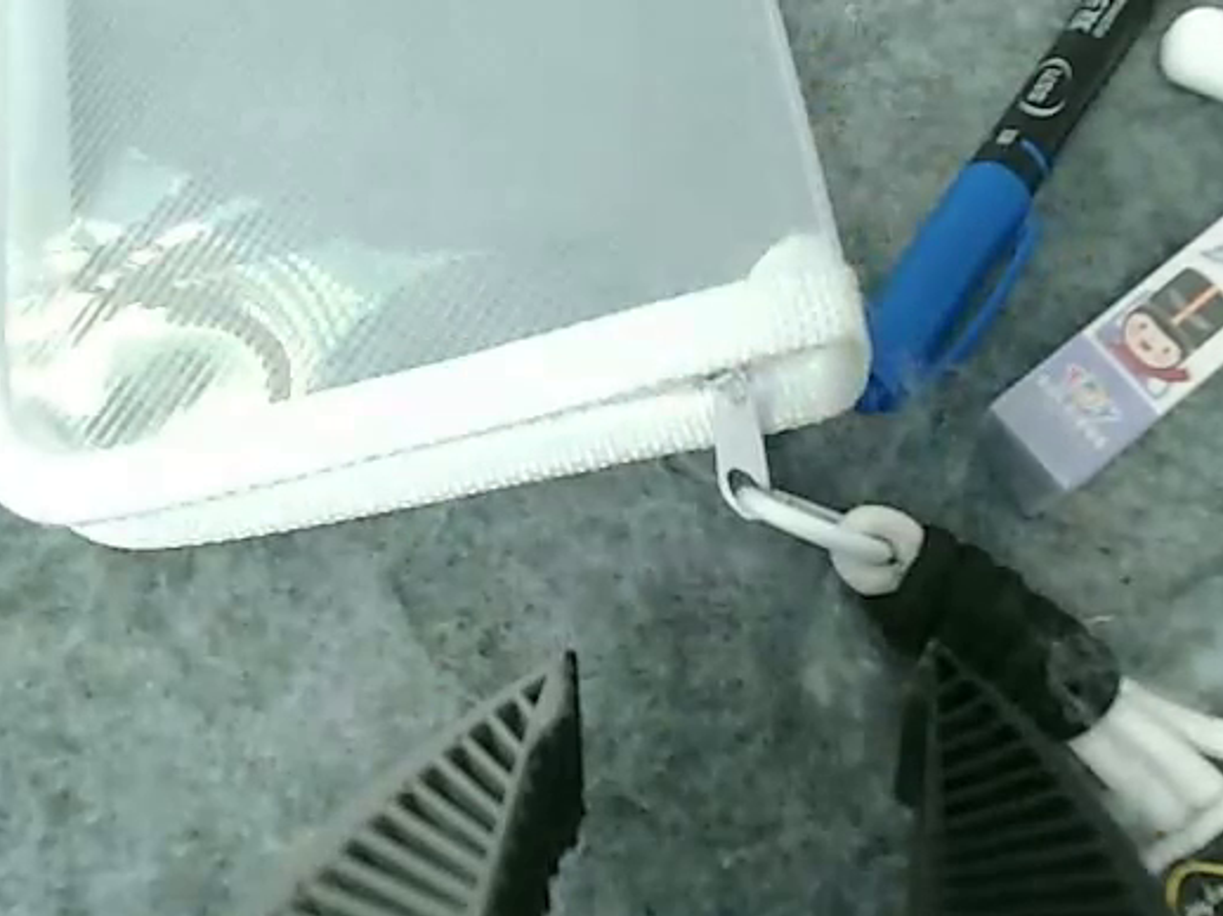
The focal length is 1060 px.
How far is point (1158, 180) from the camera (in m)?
0.171
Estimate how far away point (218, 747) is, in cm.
16.5
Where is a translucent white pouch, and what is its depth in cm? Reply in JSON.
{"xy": [298, 260], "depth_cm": 17.0}
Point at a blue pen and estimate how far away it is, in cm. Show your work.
Pixel: (980, 234)
Edge pixels: (962, 175), (1038, 226)
Span in the image = sqrt((1038 - 962)^2 + (226 - 175)^2) = 92 px
Actual span ≈ 1.5 cm
Depth = focal length * actual span / span in the image = 1060 * 1.5 / 92 = 17.3 cm
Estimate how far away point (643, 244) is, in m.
0.165
